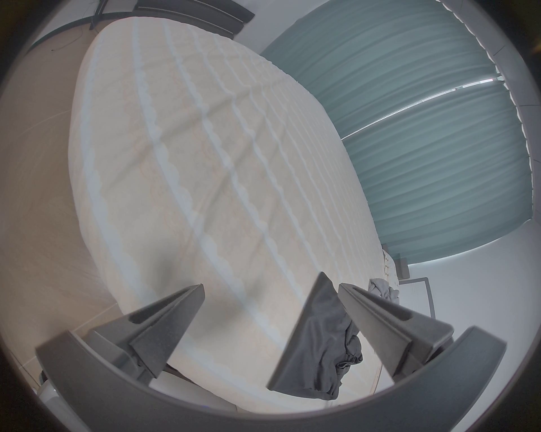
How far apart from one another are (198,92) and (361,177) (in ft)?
5.450

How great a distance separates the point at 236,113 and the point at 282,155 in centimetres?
12.0

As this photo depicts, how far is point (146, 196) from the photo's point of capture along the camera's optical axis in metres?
0.108

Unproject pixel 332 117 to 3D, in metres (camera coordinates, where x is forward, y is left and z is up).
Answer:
(1.318, -0.675, 1.064)

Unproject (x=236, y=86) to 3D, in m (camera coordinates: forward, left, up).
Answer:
(0.238, 0.069, 0.272)

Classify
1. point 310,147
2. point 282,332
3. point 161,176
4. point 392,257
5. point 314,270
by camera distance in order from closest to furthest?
point 161,176, point 282,332, point 314,270, point 310,147, point 392,257

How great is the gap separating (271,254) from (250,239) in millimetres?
40

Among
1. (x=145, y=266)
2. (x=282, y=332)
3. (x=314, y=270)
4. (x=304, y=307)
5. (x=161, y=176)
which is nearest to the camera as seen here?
(x=145, y=266)

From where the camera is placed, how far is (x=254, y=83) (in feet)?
0.964

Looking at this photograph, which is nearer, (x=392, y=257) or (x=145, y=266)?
(x=145, y=266)

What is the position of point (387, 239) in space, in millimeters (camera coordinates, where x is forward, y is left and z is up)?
(1451, -1421, -279)

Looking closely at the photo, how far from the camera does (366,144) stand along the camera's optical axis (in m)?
1.235

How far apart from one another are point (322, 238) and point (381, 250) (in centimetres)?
132.1

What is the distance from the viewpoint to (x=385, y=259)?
1.144m

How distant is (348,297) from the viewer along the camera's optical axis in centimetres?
7.7

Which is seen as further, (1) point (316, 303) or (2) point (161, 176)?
(1) point (316, 303)

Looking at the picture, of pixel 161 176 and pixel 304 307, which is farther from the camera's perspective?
pixel 304 307

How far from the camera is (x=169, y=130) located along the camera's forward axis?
0.435ft

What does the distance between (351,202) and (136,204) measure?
2.408 feet

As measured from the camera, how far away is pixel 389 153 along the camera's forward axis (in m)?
1.124

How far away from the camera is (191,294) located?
0.079 metres

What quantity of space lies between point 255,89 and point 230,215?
1.113 feet

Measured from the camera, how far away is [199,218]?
14.1cm
